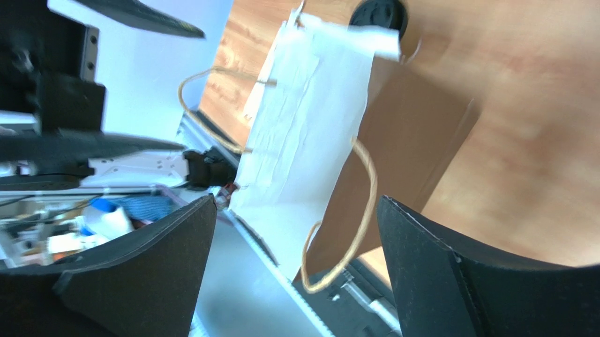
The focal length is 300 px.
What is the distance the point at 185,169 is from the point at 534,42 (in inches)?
24.38

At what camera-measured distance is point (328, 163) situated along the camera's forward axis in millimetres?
246

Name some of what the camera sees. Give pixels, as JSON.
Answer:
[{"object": "twine handle", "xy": [371, 197]}]

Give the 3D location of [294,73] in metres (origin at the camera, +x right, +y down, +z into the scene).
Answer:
(-0.002, -0.082, 0.262)

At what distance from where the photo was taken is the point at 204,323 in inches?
33.08

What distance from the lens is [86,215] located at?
0.919 metres

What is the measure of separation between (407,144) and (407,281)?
0.220 meters

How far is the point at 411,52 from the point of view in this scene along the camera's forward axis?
0.479m

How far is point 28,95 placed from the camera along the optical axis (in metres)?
0.199

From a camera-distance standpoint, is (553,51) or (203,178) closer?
(553,51)

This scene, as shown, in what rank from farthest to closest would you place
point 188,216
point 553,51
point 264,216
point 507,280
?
point 553,51
point 264,216
point 188,216
point 507,280

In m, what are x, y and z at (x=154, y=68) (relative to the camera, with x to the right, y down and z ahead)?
(-0.392, -0.276, 0.832)

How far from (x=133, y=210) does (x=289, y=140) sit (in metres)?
0.893

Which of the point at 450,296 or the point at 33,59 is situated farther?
the point at 33,59

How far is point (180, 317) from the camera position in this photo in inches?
4.21

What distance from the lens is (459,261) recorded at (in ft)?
0.240

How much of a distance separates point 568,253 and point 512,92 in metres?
0.203

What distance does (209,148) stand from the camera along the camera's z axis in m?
0.859
